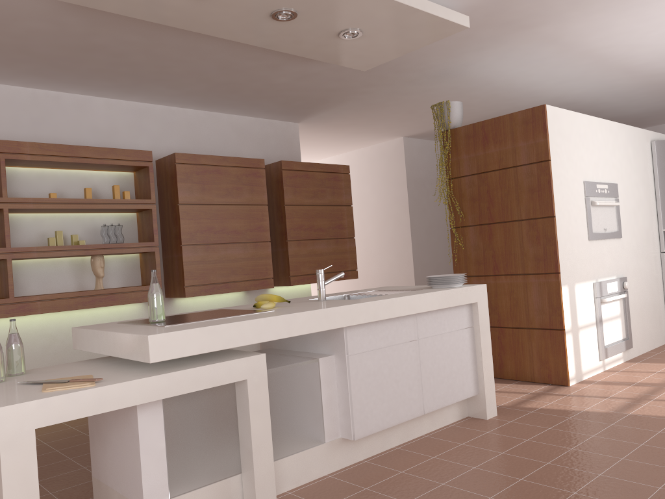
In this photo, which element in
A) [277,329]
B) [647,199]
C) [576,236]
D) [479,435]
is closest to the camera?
[277,329]

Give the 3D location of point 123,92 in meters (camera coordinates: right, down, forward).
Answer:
(-1.69, -1.27, 4.66)

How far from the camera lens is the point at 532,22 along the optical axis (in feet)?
12.7

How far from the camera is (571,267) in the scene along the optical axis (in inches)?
165

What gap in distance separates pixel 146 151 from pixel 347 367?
275cm

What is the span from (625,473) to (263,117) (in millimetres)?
4491

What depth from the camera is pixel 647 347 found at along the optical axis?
5042 millimetres

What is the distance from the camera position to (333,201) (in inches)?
233

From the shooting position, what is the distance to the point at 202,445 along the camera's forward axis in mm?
2315

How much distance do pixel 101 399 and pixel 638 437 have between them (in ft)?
8.40

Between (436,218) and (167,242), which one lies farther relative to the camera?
(436,218)

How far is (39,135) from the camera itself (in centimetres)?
441

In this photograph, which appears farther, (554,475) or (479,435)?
(479,435)

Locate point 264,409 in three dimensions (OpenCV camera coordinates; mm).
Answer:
(-284, 668, 2411)

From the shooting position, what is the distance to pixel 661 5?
3741 millimetres

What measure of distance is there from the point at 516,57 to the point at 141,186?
3186mm

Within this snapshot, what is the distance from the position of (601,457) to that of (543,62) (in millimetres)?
3272

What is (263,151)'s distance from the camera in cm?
581

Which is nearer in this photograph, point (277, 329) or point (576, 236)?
point (277, 329)

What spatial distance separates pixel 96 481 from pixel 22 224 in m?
2.44

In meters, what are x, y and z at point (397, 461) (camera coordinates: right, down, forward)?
(0.32, 1.05, 2.84)

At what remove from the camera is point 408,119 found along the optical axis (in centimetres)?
638

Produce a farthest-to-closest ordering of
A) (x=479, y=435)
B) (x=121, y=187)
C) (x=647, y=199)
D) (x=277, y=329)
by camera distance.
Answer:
(x=647, y=199)
(x=121, y=187)
(x=479, y=435)
(x=277, y=329)
